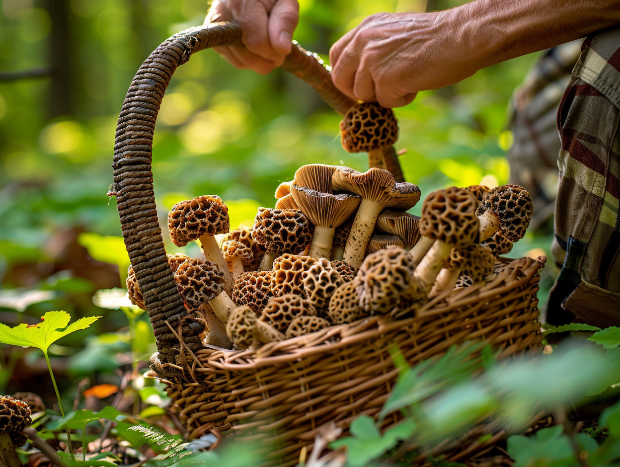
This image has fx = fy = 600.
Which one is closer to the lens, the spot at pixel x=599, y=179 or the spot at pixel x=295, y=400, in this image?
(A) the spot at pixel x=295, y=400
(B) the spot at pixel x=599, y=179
(A) the spot at pixel x=295, y=400
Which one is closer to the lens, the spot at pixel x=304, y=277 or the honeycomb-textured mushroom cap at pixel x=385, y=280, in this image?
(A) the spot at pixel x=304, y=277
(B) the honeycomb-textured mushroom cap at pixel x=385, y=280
(B) the honeycomb-textured mushroom cap at pixel x=385, y=280
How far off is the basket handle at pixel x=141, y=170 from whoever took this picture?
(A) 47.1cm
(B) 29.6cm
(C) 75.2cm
(A) 47.1cm
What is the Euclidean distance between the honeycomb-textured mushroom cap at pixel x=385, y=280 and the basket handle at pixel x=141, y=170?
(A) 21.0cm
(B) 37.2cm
(A) 21.0cm
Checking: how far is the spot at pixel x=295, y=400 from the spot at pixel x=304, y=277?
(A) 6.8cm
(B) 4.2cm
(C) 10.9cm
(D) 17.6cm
(C) 10.9cm
